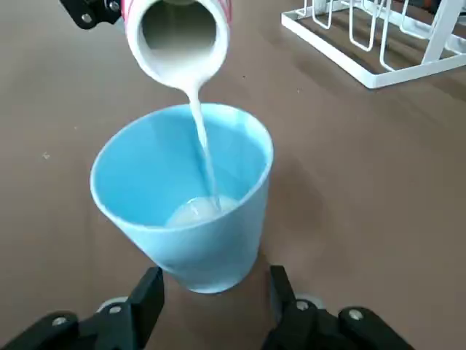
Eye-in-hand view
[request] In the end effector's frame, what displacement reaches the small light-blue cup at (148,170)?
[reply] left 35 mm, up 58 mm, back 5 mm
